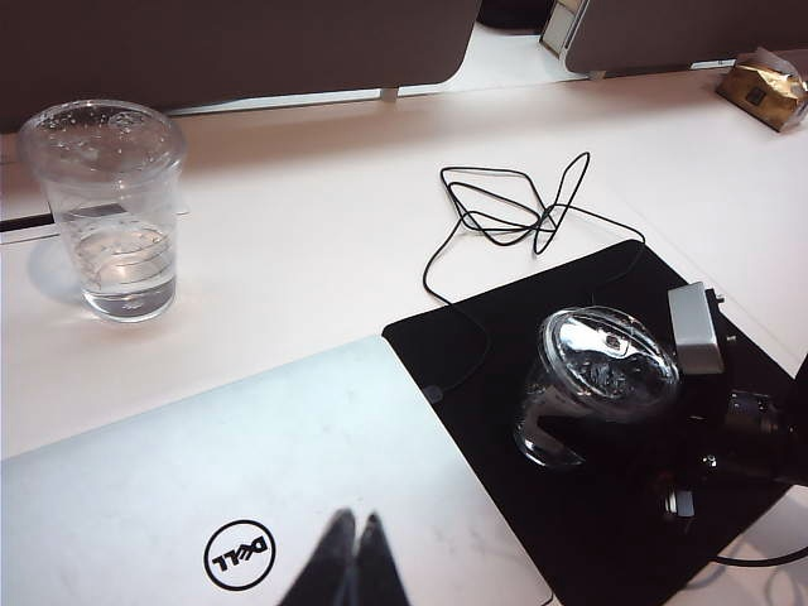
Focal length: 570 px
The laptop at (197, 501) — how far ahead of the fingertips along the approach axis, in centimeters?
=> 18.5 centimeters.
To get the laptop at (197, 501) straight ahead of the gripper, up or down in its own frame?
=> Down.
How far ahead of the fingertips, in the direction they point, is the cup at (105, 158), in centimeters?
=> 28.8 centimeters.
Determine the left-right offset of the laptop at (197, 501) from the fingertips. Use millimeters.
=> Left 126 millimeters.
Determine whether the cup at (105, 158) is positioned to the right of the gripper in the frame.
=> No.
